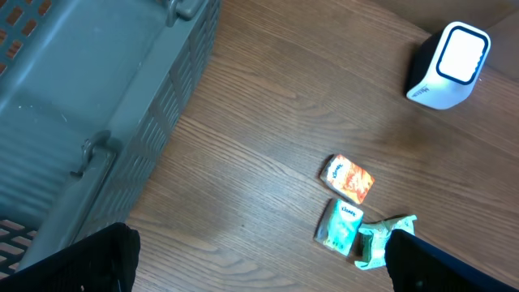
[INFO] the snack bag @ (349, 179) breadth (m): 0.053
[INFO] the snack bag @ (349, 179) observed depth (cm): 42.2
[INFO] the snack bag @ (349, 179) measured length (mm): 76
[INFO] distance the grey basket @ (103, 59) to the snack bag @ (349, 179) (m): 0.422
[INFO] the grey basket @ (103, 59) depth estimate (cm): 39.3
